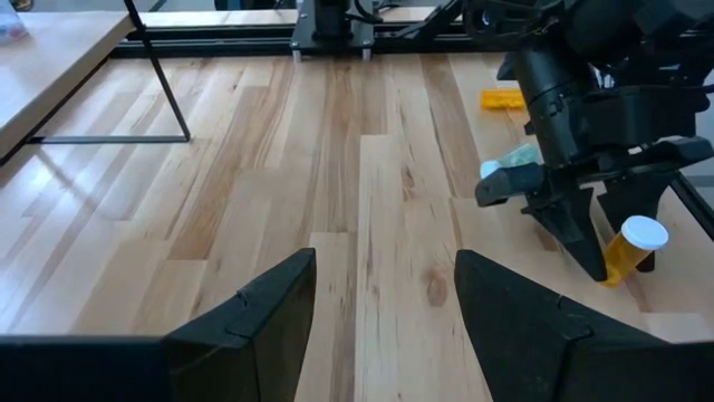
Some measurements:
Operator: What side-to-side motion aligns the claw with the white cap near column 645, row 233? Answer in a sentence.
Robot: The horizontal offset in the image from the tool tip to the white cap near column 645, row 233 is 19.2 cm right.
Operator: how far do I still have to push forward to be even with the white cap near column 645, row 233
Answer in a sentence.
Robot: Looking down the gripper's axis, the fingertips are behind the white cap near column 645, row 233 by 13.5 cm.
